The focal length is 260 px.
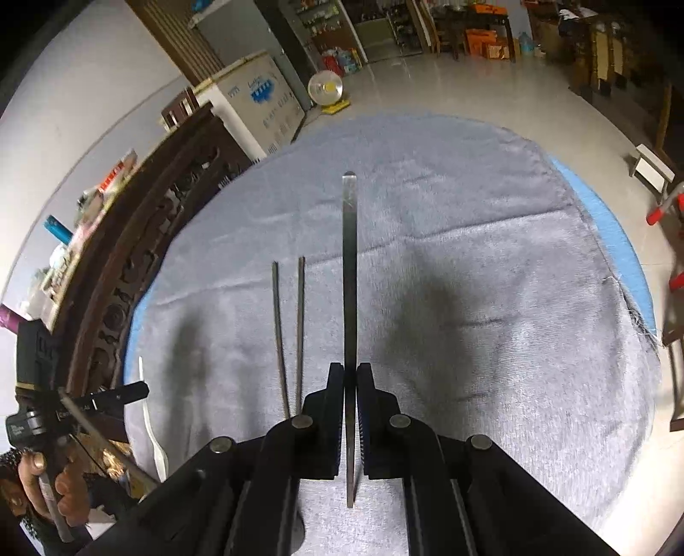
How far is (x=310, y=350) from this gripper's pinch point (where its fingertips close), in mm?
151

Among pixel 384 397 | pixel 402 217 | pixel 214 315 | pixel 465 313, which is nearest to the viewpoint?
pixel 384 397

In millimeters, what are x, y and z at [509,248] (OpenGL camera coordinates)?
(176, 58, -242)

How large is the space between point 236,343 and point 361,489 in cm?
23.0

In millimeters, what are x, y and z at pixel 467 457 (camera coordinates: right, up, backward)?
(36, -46, -62)

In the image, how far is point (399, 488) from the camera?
0.598ft

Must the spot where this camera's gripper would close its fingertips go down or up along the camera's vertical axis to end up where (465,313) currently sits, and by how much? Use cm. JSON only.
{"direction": "up", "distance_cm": 2.5}

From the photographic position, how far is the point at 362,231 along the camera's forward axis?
0.32 metres

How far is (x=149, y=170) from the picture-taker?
1.518 ft

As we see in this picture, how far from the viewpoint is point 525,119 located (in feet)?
3.98

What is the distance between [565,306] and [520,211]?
13.0cm

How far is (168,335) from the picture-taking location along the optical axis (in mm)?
384

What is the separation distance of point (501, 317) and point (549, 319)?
5.2 cm

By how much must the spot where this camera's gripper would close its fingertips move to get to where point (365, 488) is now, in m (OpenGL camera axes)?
(0.016, -0.130, -0.062)

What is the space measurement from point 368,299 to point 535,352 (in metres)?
0.18

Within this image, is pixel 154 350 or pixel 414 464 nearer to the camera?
pixel 414 464

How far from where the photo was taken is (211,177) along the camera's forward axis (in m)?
0.68

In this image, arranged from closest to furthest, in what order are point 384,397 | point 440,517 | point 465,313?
point 440,517, point 384,397, point 465,313

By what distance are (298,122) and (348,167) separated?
2.20 m

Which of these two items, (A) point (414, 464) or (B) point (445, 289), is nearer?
(A) point (414, 464)

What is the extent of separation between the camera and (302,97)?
6.698ft

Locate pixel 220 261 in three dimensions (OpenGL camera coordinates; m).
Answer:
(-0.216, 0.069, -0.411)

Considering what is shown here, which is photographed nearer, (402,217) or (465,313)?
(465,313)

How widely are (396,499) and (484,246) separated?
26.5cm

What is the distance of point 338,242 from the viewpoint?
0.33 meters

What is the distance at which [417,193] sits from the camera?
32.0 cm

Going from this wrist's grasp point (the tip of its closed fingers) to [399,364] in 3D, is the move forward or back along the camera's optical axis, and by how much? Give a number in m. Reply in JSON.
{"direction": "forward", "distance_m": 0.105}
